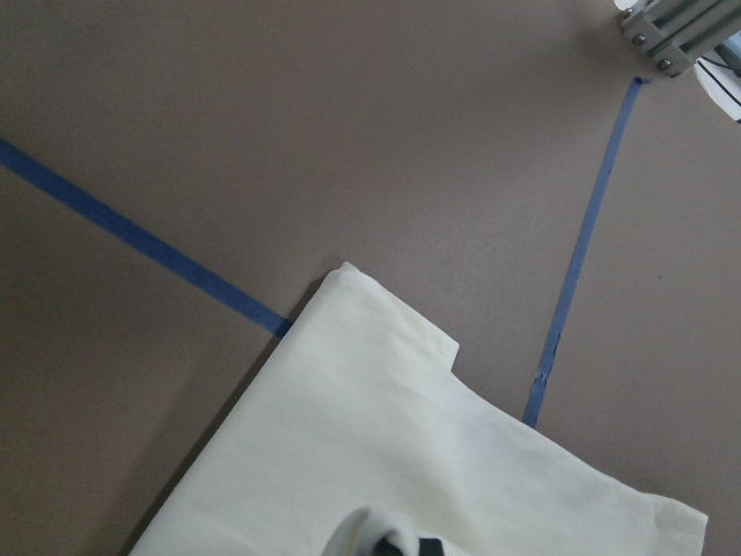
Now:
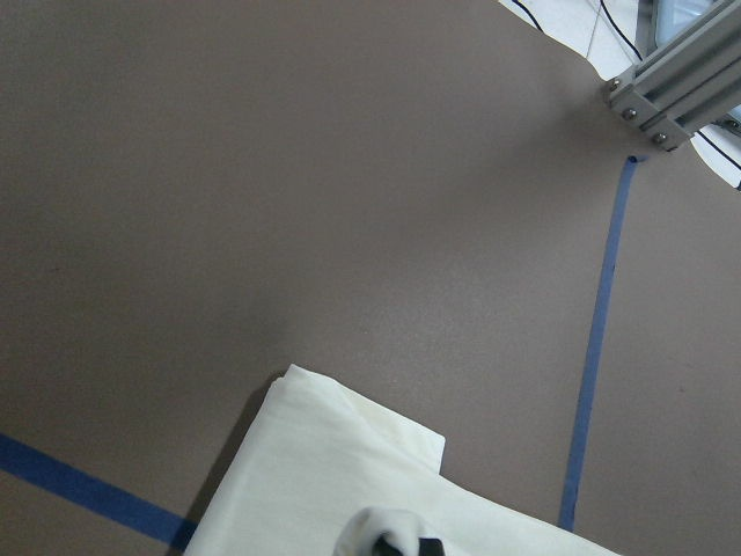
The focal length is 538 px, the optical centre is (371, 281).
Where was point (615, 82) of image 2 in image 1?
[629, 11]
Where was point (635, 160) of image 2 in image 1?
[640, 81]
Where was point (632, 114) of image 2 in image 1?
[641, 39]
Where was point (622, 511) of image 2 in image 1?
[595, 358]
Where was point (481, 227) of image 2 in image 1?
[496, 122]
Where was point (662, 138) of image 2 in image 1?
[667, 64]
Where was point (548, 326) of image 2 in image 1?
[547, 208]
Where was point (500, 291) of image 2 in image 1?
[509, 175]
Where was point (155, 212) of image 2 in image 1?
[236, 79]
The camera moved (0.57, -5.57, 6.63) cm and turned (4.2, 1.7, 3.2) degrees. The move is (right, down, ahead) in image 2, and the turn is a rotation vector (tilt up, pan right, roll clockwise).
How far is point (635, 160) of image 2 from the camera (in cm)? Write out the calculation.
Same point in image 1: (640, 81)
Lens distortion: small
With the camera's turn undone = (640, 81) rotated by (-4.2, -1.7, -3.2) degrees = (604, 114)
Shift in y = 114 - 160 = -46 px
Pixels from centre = 114 - 281 = -167 px
Depth = (focal length * move down - pixels from centre * move ahead) / shift = (538 * (-5.57) - (-167) * 6.63) / (-46) = (-2996.66 - (-1107.21)) / (-46) = -1889.45 / (-46) = 41.1 cm
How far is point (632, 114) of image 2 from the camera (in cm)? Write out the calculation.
Same point in image 1: (641, 39)
Lens distortion: small
With the camera's turn undone = (641, 39) rotated by (-4.2, -1.7, -3.2) degrees = (601, 74)
Shift in y = 74 - 114 = -40 px
Pixels from centre = 74 - 281 = -207 px
Depth = (focal length * move down - pixels from centre * move ahead) / shift = (538 * (-5.57) - (-207) * 6.63) / (-40) = (-2996.66 - (-1372.41)) / (-40) = -1624.25 / (-40) = 40.6 cm
